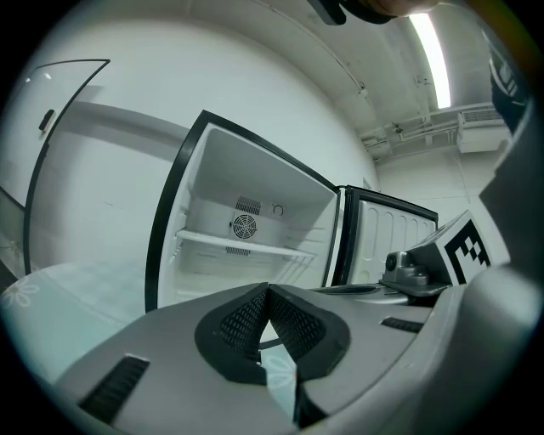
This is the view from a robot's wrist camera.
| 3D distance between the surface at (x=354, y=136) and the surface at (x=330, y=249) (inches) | 84 |
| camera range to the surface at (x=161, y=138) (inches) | 21 |
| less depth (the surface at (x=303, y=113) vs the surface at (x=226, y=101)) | surface at (x=226, y=101) |
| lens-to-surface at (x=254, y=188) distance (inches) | 16 |
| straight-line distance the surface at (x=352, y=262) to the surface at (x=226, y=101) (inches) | 40 |
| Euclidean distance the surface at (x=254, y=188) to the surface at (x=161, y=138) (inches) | 28 |
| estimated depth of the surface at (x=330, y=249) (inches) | 13 |
